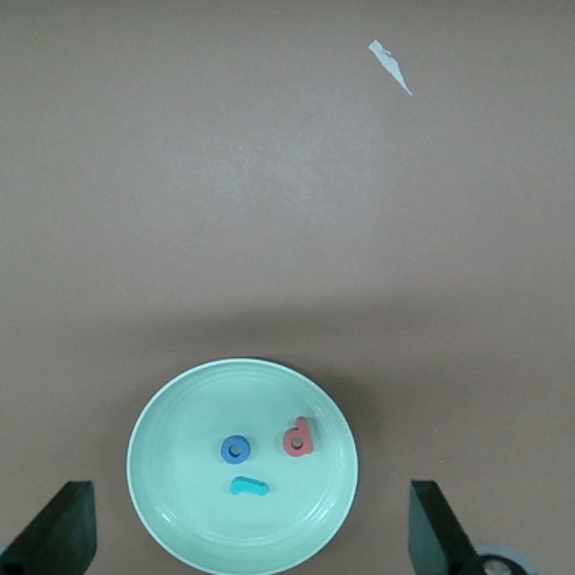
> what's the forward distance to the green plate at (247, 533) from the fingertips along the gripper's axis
Around 30.0 cm to go.
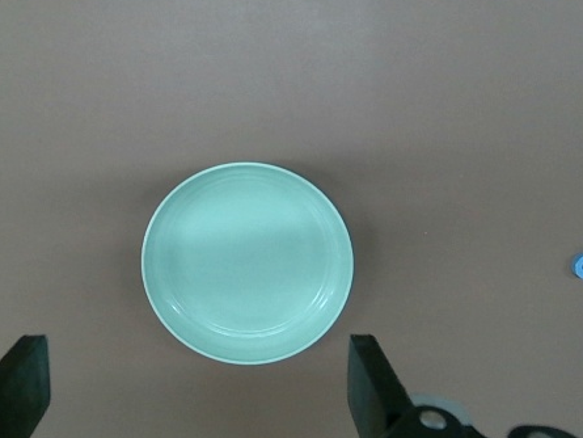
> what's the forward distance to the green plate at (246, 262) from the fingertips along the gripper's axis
Around 32.4 cm to go.
